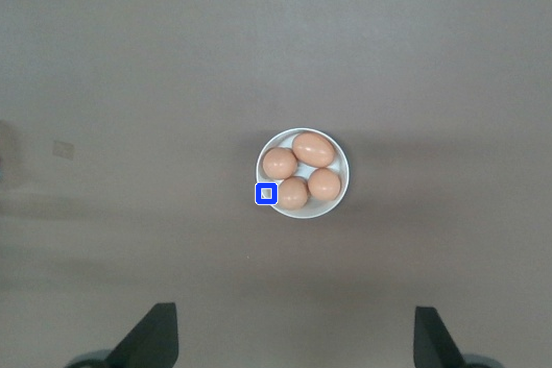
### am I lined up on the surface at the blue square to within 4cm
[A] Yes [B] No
[B] No

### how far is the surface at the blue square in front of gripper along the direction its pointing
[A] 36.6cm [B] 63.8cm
[A] 36.6cm

